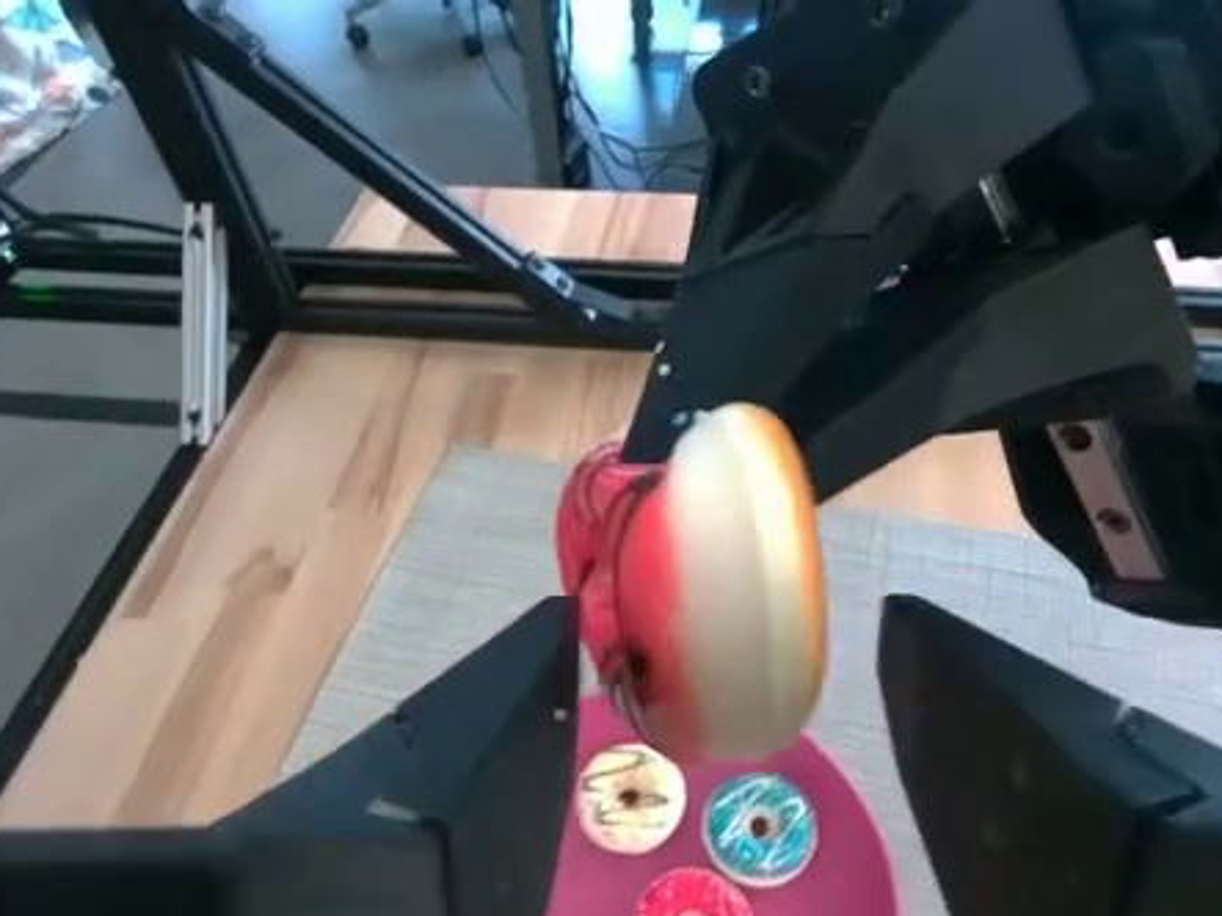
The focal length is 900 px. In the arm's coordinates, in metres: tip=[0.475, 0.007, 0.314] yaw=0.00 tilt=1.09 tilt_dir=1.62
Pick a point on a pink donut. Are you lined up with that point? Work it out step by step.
Pink donut: at (696, 914)
Where the gripper would land if lowered straight down: (754, 650)
Offset right in the picture ~ -0.026 m
Offset up in the picture ~ 0.060 m, ignoring height (the point only appears below the landing spot because of the viewpoint)
Picture right, in the arm's axes = (cos(yaw), sin(yaw)) = (cos(0.00), sin(0.00)) = (1.000, 0.000)
Picture up, in the arm's axes = (-sin(yaw), cos(yaw)) = (0.000, 1.000)
Move = offset right * picture right + offset up * picture up = -0.026 * (1.000, 0.000) + 0.060 * (0.000, 1.000) = (-0.026, 0.060) m
Goal = tip + move = (0.475, 0.007) + (-0.026, 0.060) = (0.449, 0.067) m
Length of the move = sqrt((-0.026)**2 + 0.060**2) = 0.065 m
Lined up (within 0.02 m)? 0.065 >= 0.02, so no
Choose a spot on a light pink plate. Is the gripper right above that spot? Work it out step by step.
Light pink plate: at (828, 914)
Where the gripper would land if lowered straight down: (754, 650)
Offset right in the picture ~ 0.030 m
Offset up in the picture ~ 0.063 m, ignoring height (the point only appears below the landing spot because of the viewpoint)
Picture right, in the arm's axes = (cos(yaw), sin(yaw)) = (cos(0.00), sin(0.00)) = (1.000, 0.000)
Picture up, in the arm's axes = (-sin(yaw), cos(yaw)) = (0.000, 1.000)
Move = offset right * picture right + offset up * picture up = 0.030 * (1.000, 0.000) + 0.063 * (0.000, 1.000) = (0.030, 0.063) m
Goal = tip + move = (0.475, 0.007) + (0.030, 0.063) = (0.505, 0.070) m
Length of the move = sqrt(0.030**2 + 0.063**2) = 0.070 m
Lined up (within 0.02 m)? 0.070 >= 0.02, so no
